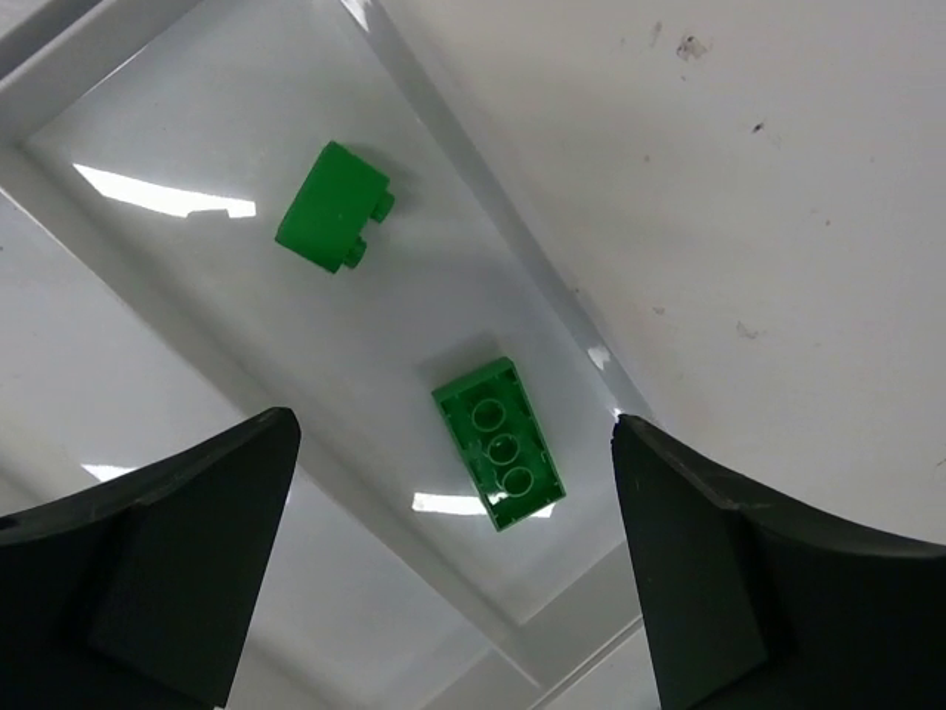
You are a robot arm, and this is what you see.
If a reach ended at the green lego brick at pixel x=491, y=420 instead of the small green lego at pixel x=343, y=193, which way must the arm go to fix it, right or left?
Left
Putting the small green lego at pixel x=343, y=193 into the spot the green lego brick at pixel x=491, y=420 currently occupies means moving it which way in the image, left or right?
Right
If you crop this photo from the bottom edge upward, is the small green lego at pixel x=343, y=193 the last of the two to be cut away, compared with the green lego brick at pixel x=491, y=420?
Yes
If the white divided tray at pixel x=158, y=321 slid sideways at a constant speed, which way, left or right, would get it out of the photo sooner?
Left
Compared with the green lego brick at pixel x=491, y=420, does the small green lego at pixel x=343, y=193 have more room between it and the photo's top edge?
No
